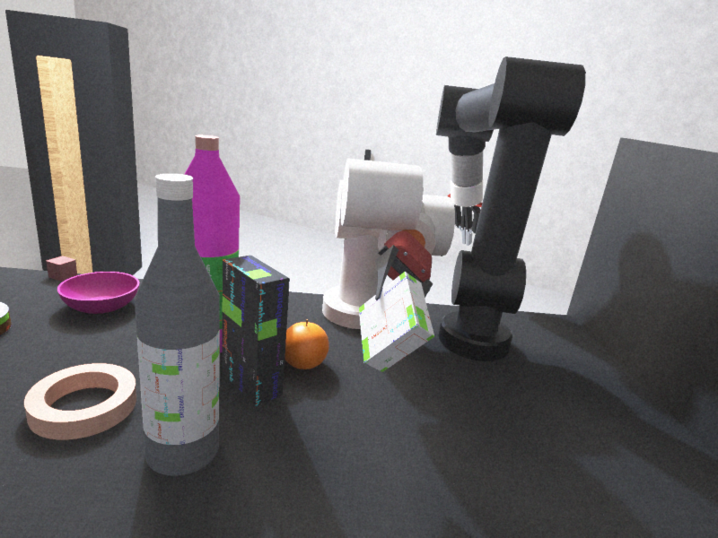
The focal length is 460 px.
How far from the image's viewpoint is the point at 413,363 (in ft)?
2.377

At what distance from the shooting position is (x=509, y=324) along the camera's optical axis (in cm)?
89.9

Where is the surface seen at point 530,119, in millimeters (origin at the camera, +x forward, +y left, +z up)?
(613, -230, 200)

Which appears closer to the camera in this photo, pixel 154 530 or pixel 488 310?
pixel 154 530

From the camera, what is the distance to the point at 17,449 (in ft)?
1.577

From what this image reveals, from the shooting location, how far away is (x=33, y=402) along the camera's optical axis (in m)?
0.515

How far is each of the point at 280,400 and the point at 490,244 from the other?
1.261 feet

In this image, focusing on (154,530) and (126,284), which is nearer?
(154,530)

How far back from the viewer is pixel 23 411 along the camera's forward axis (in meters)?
0.534

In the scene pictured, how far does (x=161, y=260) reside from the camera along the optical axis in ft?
1.341

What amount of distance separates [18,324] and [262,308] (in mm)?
443

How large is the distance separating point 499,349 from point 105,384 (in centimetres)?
57.8

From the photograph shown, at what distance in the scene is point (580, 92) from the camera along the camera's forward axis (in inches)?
23.09

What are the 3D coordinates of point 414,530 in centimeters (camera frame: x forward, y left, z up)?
(44.3, -5.3, -25.3)

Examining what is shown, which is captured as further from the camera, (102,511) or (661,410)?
(661,410)

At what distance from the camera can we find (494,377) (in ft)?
2.343

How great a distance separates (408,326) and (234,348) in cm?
26.1
